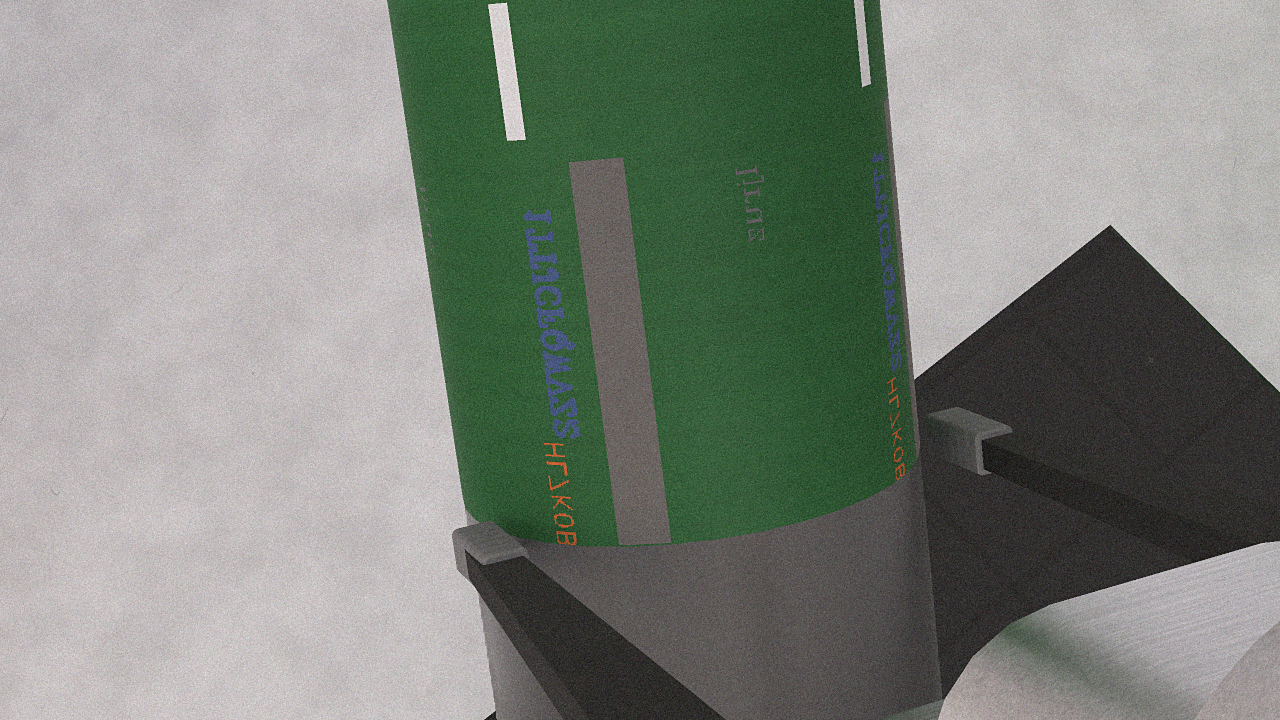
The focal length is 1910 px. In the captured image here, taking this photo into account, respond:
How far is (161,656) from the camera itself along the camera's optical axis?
1.235 meters

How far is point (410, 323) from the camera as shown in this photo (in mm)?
1324

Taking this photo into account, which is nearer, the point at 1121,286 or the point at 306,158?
the point at 1121,286

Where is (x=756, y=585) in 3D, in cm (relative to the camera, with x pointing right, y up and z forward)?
(2.0, -3.9, 32.8)

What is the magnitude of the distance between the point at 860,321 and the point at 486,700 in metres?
0.931

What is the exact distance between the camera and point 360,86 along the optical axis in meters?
1.396

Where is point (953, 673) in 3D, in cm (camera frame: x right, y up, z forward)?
(8.2, -8.2, 49.9)

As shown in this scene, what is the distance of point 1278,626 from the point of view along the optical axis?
7.31 inches

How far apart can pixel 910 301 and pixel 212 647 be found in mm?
527

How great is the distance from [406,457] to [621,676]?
3.389 ft

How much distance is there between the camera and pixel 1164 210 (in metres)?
1.355

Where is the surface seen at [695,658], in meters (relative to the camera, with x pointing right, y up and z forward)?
(0.010, -0.052, 0.330)

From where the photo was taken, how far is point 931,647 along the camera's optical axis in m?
0.361

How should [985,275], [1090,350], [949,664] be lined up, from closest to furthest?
[949,664] → [1090,350] → [985,275]

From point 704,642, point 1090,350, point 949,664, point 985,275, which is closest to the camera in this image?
point 704,642

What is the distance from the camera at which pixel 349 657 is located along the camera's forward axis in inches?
48.60

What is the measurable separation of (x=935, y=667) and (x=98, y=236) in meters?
1.090

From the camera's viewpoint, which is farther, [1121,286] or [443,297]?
[1121,286]

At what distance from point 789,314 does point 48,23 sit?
121.7 cm

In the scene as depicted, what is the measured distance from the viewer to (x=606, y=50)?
0.305m

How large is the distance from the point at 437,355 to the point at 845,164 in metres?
1.007

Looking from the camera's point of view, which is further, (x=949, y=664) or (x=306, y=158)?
(x=306, y=158)

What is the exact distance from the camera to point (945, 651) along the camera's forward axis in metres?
0.501
